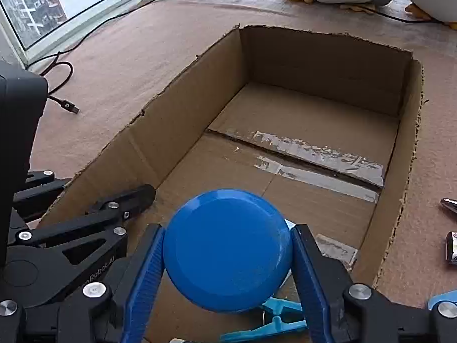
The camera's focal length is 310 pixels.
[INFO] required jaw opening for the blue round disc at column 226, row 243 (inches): 2
